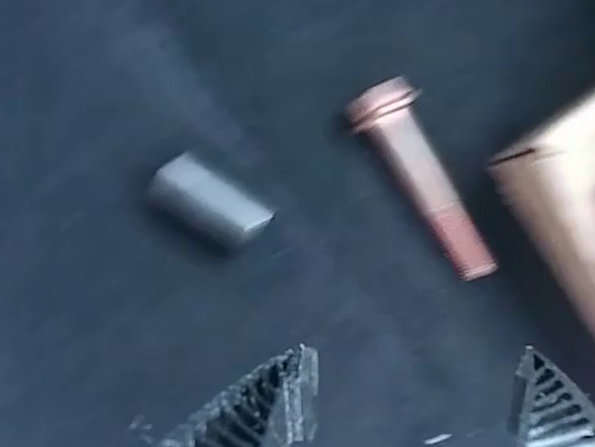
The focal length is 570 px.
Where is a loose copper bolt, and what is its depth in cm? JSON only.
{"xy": [421, 179], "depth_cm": 20.1}
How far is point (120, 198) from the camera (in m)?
0.200
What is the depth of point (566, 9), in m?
0.209
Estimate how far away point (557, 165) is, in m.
0.175
